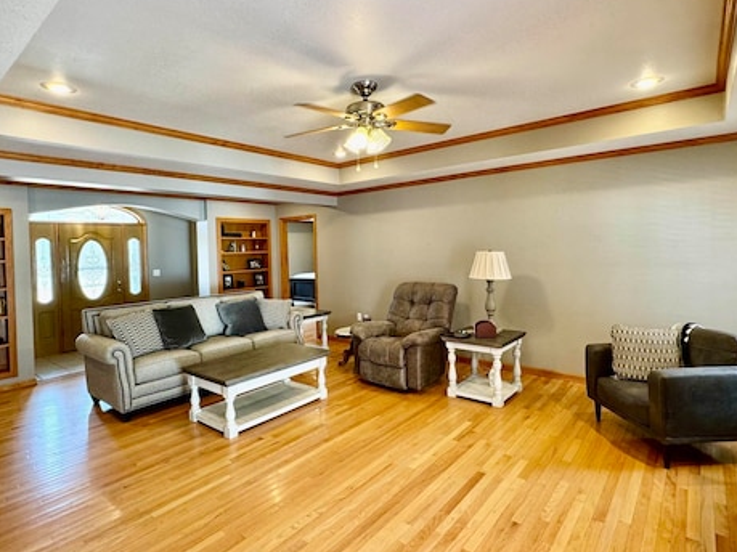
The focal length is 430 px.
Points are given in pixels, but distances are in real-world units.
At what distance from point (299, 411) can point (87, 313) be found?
2.29 m

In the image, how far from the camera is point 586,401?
4024 millimetres

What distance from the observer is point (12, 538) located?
225cm

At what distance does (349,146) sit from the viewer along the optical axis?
2796 millimetres

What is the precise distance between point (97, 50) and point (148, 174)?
2439mm

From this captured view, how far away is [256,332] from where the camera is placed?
16.4 feet

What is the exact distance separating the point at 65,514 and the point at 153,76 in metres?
2.61

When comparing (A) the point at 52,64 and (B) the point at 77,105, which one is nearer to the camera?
(A) the point at 52,64

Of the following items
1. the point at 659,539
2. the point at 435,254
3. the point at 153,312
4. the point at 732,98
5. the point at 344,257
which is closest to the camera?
the point at 659,539

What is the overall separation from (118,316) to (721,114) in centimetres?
515

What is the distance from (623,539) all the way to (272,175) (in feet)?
13.7

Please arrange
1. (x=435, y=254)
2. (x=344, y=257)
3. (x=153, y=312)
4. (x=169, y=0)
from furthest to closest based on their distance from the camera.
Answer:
1. (x=344, y=257)
2. (x=435, y=254)
3. (x=153, y=312)
4. (x=169, y=0)

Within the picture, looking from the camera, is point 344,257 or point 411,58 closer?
point 411,58

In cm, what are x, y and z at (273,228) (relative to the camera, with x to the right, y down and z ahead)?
(-168, -85, 754)

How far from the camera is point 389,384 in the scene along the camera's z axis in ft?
14.5

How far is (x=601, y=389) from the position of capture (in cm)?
340

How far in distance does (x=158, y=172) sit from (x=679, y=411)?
4893mm

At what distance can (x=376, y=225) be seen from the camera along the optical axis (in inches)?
238

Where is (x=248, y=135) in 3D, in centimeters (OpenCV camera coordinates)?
(-112, -131, 394)

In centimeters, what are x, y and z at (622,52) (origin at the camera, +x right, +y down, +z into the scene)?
(145, -129, 247)

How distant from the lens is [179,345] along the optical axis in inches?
167

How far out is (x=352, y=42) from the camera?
2263 mm

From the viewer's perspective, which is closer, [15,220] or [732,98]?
[732,98]
